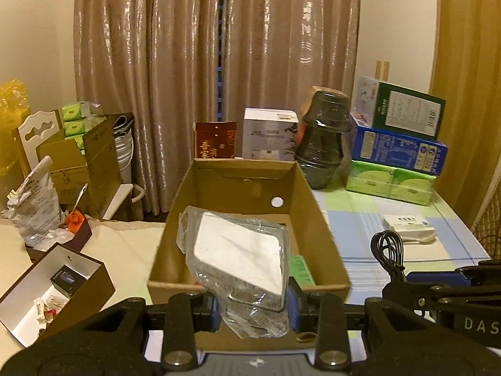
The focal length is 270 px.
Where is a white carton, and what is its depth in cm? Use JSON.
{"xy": [270, 130], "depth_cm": 63.9}
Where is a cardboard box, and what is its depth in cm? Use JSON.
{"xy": [35, 285], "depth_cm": 60.1}
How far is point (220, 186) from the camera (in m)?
0.561
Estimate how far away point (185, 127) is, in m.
1.609
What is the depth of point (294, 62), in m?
1.384
